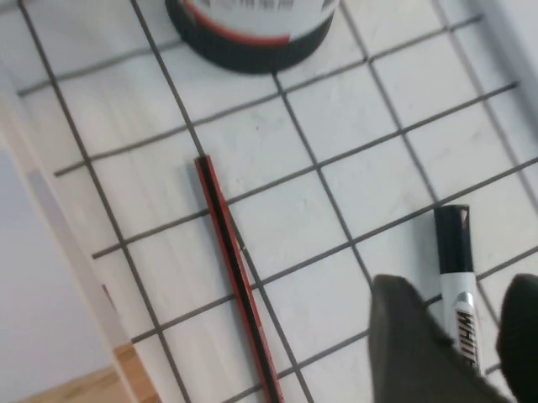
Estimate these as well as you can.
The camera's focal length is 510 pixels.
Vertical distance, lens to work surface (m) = 0.227
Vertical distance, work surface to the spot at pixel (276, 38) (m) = 0.031
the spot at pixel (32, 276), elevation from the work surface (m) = 0.046
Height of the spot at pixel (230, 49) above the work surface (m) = 0.019
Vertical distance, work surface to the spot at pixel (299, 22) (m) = 0.041
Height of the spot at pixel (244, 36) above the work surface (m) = 0.031
